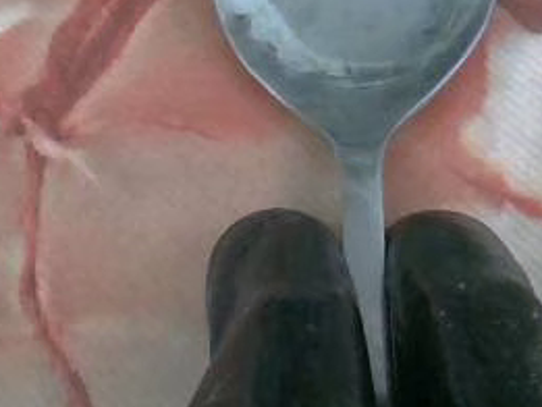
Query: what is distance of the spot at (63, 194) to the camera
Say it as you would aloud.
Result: One hundred thirteen millimetres.
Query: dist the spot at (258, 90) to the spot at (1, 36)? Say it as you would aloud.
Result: Forty millimetres.
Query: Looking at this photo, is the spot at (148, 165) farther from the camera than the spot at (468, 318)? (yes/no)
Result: Yes.
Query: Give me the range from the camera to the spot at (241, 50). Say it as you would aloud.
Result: One hundred twenty-one millimetres.
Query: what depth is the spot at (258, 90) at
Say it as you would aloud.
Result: One hundred twenty millimetres.
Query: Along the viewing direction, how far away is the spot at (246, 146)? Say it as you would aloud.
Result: One hundred fourteen millimetres.
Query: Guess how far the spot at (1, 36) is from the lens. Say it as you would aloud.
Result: One hundred twenty-five millimetres.
